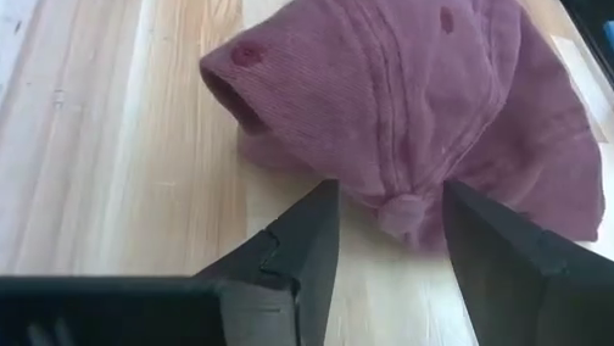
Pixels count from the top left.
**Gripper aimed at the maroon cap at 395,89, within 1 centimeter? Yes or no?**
No

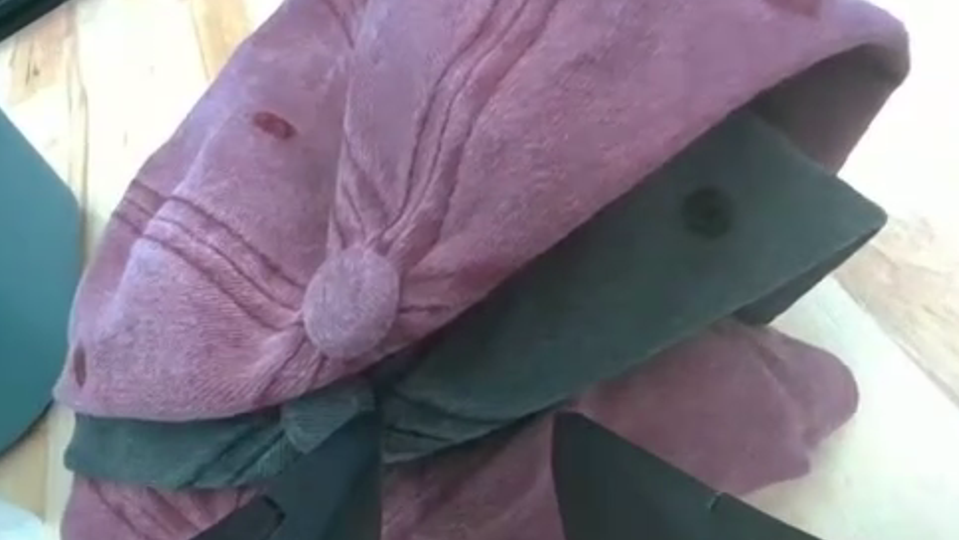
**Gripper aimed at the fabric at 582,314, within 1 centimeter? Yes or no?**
No

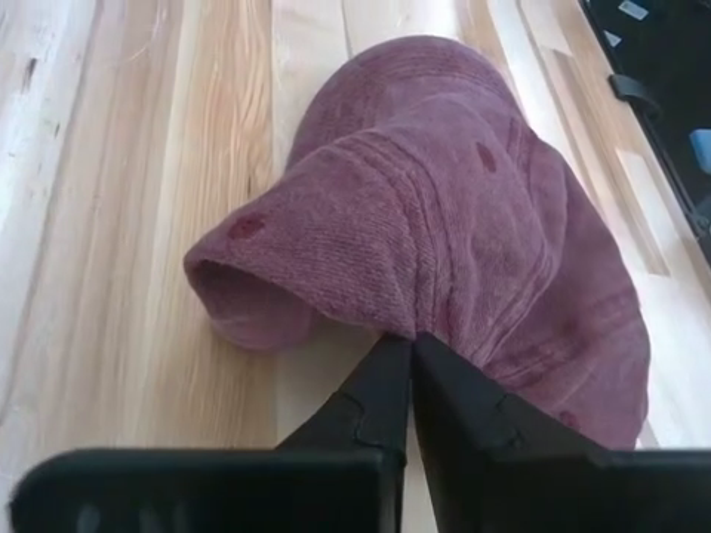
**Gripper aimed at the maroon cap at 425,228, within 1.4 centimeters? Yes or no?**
No

